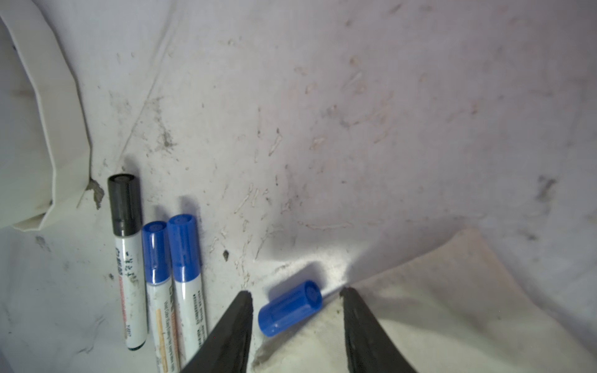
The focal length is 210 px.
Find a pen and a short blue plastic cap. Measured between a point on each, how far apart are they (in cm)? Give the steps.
Pen: pixel (183, 223), depth ≈ 11.1 cm
Short blue plastic cap: pixel (156, 250), depth ≈ 12.3 cm
Difference across the image ≈ 2.8 cm
Depth difference = 12.3 - 11.1 = 1.2 cm
Total distance = sqrt(difference across the image^2 + depth difference^2) = sqrt(2.8^2 + 1.2^2) = 3.0 cm
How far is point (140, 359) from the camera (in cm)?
19.3
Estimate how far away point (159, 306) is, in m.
0.136
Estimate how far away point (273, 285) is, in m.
0.113
